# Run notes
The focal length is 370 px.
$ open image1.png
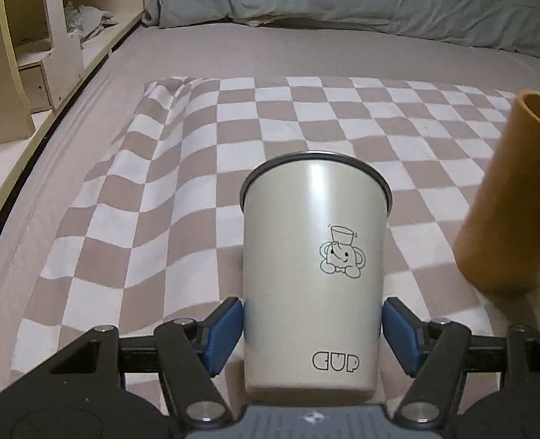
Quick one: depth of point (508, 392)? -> I'd say 55 mm.
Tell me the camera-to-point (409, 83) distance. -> Maybe 437 mm.
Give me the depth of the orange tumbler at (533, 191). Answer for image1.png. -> I'd estimate 154 mm.
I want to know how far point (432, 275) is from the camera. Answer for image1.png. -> Its depth is about 219 mm.
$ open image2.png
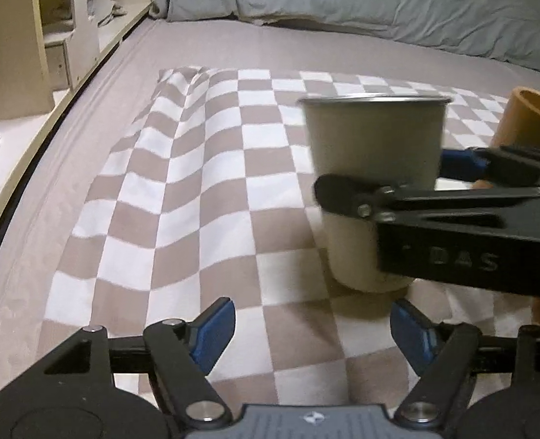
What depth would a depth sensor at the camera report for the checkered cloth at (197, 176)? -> Its depth is about 313 mm.
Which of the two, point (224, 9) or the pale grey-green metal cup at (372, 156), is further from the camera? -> That's point (224, 9).
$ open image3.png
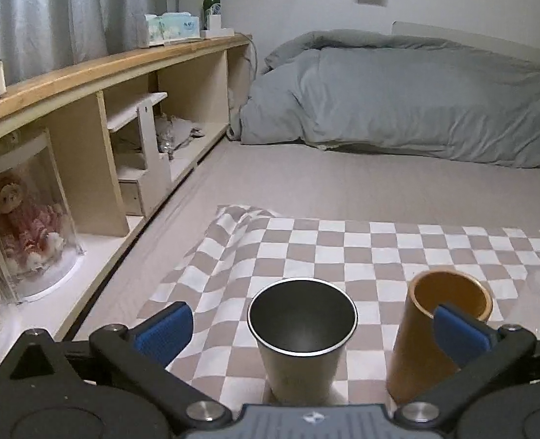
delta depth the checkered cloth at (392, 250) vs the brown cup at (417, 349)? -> Roughly 252 mm.
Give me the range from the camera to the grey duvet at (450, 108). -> Its depth is about 1015 mm.
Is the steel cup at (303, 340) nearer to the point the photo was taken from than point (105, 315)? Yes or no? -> yes
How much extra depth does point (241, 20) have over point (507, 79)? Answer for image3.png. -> Something like 237 mm.
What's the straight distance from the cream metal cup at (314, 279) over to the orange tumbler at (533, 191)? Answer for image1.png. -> That's roughly 129 mm.
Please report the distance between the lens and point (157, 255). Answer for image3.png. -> Maybe 594 mm.
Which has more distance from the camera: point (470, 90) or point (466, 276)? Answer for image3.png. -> Point (470, 90) is the farther one.
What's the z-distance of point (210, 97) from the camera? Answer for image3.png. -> 1151 mm.
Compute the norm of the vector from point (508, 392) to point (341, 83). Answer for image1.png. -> Close to 422 mm.
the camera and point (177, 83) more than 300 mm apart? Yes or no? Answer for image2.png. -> yes
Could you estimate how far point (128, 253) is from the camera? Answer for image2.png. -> It's 252 mm away.
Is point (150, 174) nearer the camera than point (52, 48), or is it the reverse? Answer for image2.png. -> The closer one is point (150, 174).
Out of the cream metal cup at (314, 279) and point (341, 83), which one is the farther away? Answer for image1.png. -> I think point (341, 83).
